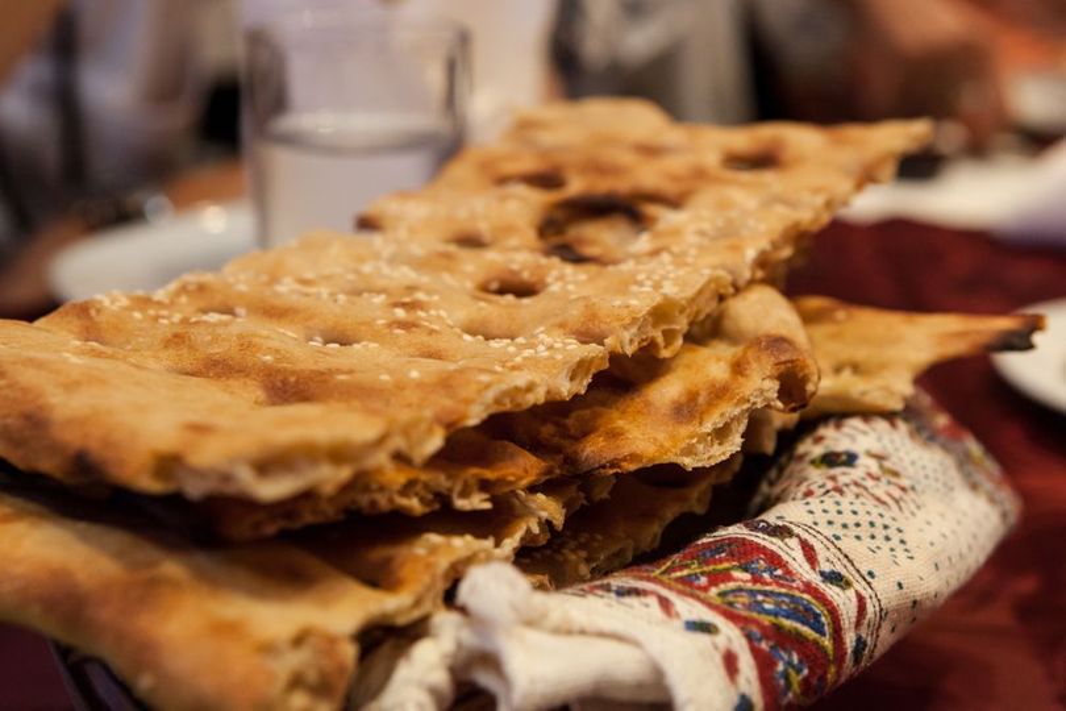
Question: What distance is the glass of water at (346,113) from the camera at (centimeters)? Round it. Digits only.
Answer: 76

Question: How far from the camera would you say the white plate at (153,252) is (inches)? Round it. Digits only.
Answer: 31

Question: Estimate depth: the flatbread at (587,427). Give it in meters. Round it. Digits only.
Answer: 0.50

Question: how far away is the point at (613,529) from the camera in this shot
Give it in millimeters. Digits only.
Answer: 505

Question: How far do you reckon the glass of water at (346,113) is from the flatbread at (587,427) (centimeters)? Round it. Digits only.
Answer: 30

